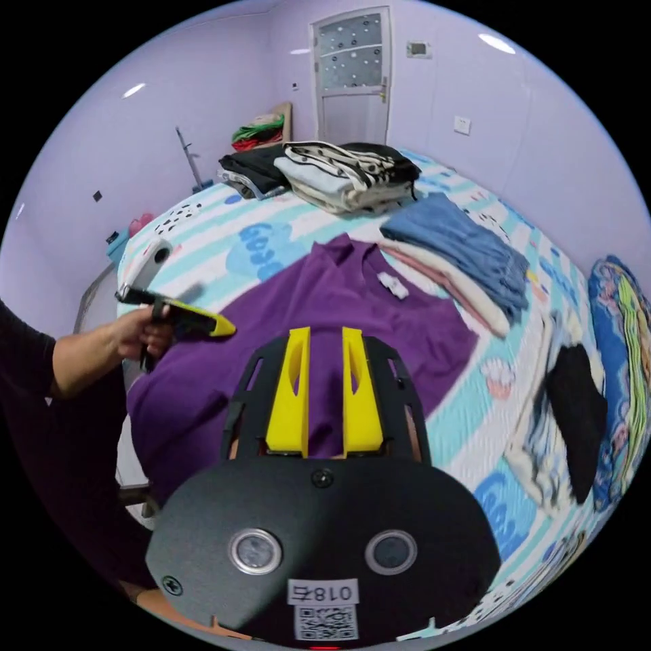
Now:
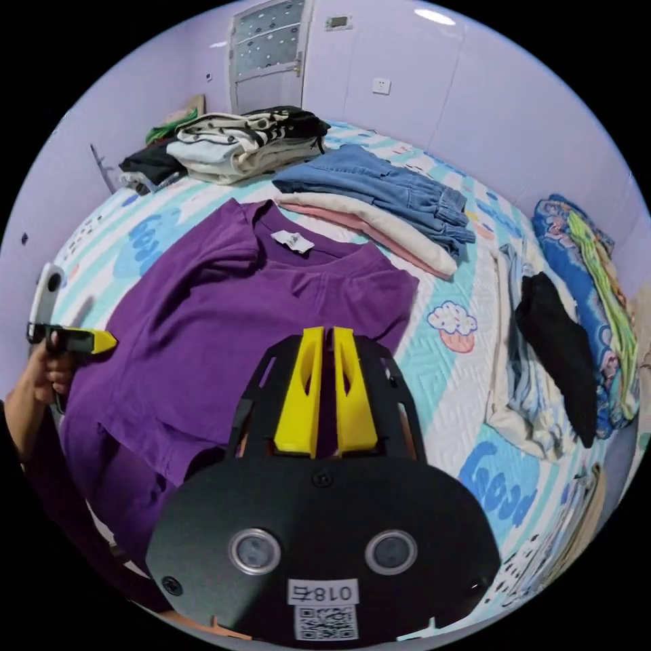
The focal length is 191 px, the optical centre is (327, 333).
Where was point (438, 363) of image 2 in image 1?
[480, 402]
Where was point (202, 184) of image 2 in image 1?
[308, 205]
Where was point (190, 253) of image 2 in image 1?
[310, 275]
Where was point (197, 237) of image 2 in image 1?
[314, 261]
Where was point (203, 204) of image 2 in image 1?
[312, 227]
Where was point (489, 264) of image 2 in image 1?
[538, 328]
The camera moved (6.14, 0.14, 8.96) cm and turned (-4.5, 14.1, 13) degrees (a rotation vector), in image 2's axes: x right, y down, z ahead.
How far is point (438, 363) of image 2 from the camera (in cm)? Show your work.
Same point in image 1: (480, 402)
Lens distortion: too large to triangulate
Depth ≈ 21.4 cm
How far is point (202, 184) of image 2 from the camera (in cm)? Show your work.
Same point in image 1: (308, 205)
Lens distortion: too large to triangulate
Depth ≈ 34.5 cm
